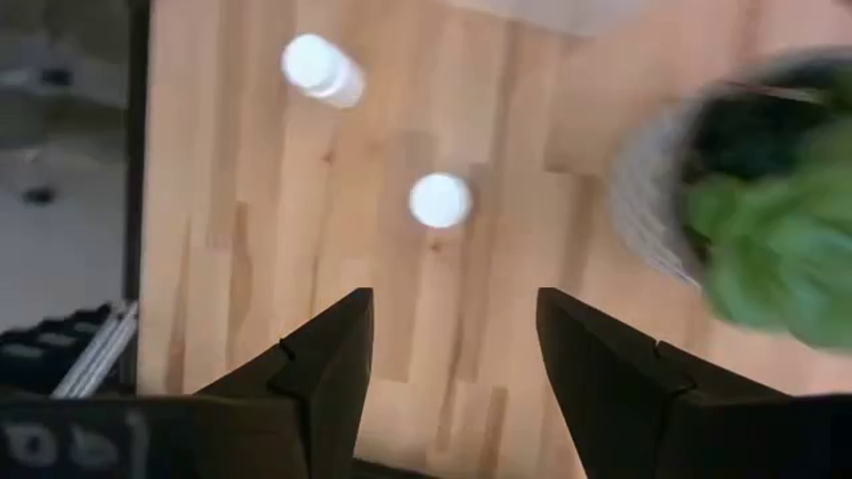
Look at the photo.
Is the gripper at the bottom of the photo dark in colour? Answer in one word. Yes
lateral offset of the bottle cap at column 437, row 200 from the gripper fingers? 0.3 cm left
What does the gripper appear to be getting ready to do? Pick up a small white object
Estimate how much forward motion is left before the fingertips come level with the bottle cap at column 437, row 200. About 18.5 cm
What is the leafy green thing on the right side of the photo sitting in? A pale round pot
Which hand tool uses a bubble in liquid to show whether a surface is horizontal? A spirit level
